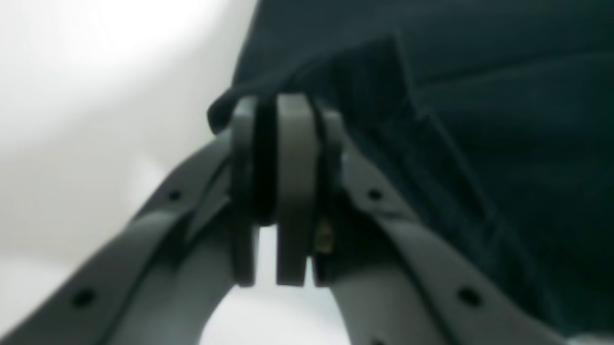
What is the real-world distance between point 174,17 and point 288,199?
19.5cm

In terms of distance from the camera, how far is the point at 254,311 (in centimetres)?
21.0

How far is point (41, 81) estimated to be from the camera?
227 mm

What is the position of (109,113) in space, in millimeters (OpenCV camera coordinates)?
(-105, -32, 227)

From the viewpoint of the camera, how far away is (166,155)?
0.225 metres

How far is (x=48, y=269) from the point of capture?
0.665ft

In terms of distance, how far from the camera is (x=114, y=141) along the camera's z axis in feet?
0.734

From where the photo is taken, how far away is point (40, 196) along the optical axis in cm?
21.1

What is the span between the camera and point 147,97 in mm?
233

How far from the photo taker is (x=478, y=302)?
0.214ft

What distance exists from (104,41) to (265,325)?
175mm

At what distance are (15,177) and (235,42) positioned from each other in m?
0.134

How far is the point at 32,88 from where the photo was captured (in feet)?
0.738

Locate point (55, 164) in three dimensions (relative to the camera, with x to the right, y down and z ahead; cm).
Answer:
(-12.8, -0.4, 21.6)

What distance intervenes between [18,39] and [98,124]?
70 mm

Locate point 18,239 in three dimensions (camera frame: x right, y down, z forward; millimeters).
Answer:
(-138, 32, 204)

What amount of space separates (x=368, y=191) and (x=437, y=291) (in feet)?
0.096

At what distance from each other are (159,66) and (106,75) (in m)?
0.029
